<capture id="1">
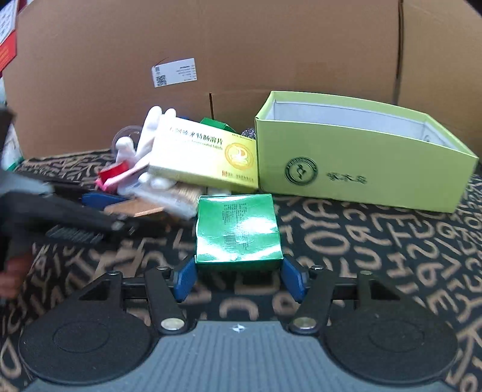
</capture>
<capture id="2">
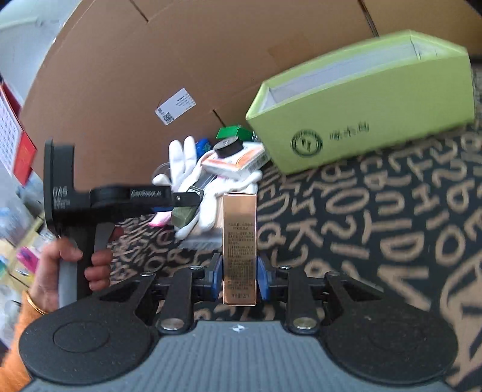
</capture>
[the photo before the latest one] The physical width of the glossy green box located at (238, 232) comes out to 5.2 cm.
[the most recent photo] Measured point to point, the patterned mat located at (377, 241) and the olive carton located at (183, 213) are 20.5 cm apart.
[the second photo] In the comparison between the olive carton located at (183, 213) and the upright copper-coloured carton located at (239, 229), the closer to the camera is the upright copper-coloured carton.
